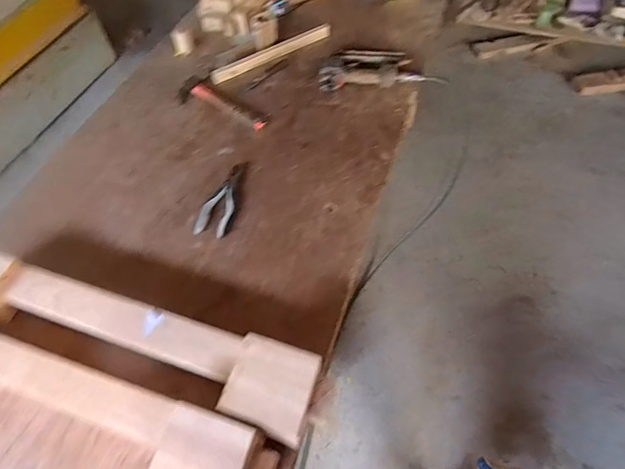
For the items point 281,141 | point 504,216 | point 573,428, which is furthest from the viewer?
point 504,216

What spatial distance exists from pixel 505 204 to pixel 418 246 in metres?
0.362

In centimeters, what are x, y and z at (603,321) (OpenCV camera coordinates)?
(92.9, 28.1, 131.6)

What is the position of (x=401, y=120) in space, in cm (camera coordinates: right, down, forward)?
(21.4, -27.9, 96.8)

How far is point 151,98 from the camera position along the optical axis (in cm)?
104.2

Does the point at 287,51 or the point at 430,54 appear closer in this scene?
the point at 287,51

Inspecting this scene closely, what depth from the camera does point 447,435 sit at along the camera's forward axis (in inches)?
48.22

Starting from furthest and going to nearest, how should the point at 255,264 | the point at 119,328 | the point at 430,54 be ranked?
the point at 430,54
the point at 255,264
the point at 119,328

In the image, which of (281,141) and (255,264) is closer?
(255,264)

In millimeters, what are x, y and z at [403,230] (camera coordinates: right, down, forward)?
(363, -14, 1603)

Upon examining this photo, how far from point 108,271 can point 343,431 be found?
0.929 m

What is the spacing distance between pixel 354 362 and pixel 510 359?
1.727ft

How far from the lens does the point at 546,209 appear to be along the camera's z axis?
5.263ft

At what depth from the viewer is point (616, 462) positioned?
115.2 cm

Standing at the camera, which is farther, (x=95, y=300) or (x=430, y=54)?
(x=430, y=54)

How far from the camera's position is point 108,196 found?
84.2 centimetres

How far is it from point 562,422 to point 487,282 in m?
0.476

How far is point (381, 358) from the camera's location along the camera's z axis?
4.440 feet

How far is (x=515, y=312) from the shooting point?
4.701 ft

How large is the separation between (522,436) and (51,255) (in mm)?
1355

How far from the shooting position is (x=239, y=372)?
55.2 centimetres

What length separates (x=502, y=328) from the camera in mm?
1435

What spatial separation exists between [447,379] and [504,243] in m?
0.540
